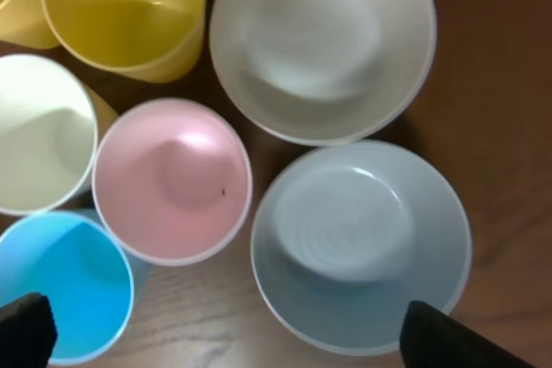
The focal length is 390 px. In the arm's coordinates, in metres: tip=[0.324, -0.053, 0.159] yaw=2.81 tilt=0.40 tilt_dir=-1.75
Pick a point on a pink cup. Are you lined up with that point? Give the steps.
Pink cup: at (172, 174)
Going straight down, the gripper lands at: (238, 229)
Error right in the picture ≈ -0.044 m
Error up in the picture ≈ 0.037 m
Picture right, in the arm's axes = (cos(yaw), sin(yaw)) = (cos(2.81), sin(2.81)) = (-0.946, 0.326)
Picture up, in the arm's axes = (-sin(yaw), cos(yaw)) = (-0.326, -0.946)
Move = error right × picture right + error up × picture up = -0.044 × (-0.946, 0.326) + 0.037 × (-0.326, -0.946) = (0.030, -0.049) m
New position = tip + move = (0.324, -0.053) + (0.030, -0.049) = (0.354, -0.102) m
Distance to move = √(0.030² + (-0.049)²) = 0.057 m
Lined up (within 0.02 m)? 0.057 ≥ 0.02, so no
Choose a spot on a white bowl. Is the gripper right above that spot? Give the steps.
White bowl: at (363, 237)
Going straight down, the gripper lands at: (238, 229)
Error right in the picture ≈ 0.081 m
Error up in the picture ≈ -0.003 m
Picture right, in the arm's axes = (cos(yaw), sin(yaw)) = (cos(2.81), sin(2.81)) = (-0.946, 0.326)
Picture up, in the arm's axes = (-sin(yaw), cos(yaw)) = (-0.326, -0.946)
Move = error right × picture right + error up × picture up = 0.081 × (-0.946, 0.326) + (-0.003) × (-0.326, -0.946) = (-0.076, 0.029) m
New position = tip + move = (0.324, -0.053) + (-0.076, 0.029) = (0.248, -0.024) m
Distance to move = √((-0.076)² + 0.029²) = 0.081 m
Lined up (within 0.02 m)? 0.081 ≥ 0.02, so no
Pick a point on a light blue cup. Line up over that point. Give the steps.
Light blue cup: at (58, 258)
Going straight down, the gripper lands at: (238, 229)
Error right in the picture ≈ -0.114 m
Error up in the picture ≈ -0.017 m
Picture right, in the arm's axes = (cos(yaw), sin(yaw)) = (cos(2.81), sin(2.81)) = (-0.946, 0.326)
Picture up, in the arm's axes = (-sin(yaw), cos(yaw)) = (-0.326, -0.946)
Move = error right × picture right + error up × picture up = -0.114 × (-0.946, 0.326) + (-0.017) × (-0.326, -0.946) = (0.113, -0.021) m
New position = tip + move = (0.324, -0.053) + (0.113, -0.021) = (0.437, -0.074) m
Distance to move = √(0.113² + (-0.021)²) = 0.115 m
Lined up to begin with (within 0.02 m)? 0.115 ≥ 0.02, so no
